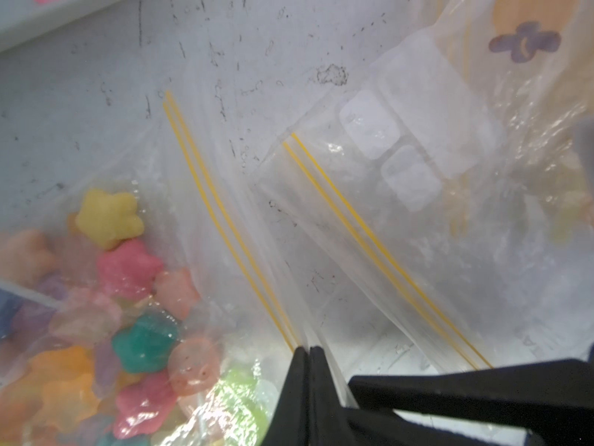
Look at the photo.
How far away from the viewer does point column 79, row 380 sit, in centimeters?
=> Roughly 11 centimeters.
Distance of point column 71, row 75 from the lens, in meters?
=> That's 0.11 meters.
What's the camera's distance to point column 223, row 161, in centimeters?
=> Estimated at 12 centimeters.
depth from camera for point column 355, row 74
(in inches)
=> Roughly 5 inches.
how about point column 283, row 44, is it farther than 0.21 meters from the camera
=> no
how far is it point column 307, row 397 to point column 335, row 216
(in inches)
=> I'd say 3 inches.
